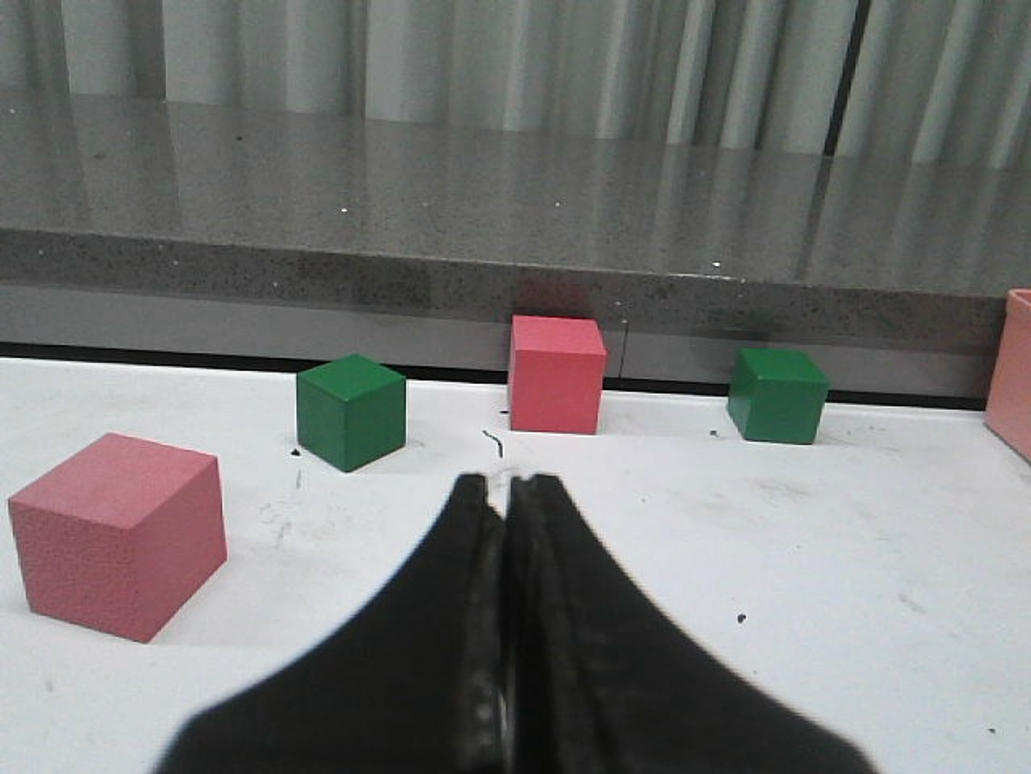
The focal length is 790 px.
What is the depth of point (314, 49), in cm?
110.3
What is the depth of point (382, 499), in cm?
44.6
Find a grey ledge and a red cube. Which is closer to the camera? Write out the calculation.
Grey ledge: pixel (166, 224), depth ≈ 57.0 cm
Red cube: pixel (556, 362), depth ≈ 50.6 cm
Comparison: 50.6 < 57.0
Answer: red cube
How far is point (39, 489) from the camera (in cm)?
33.3
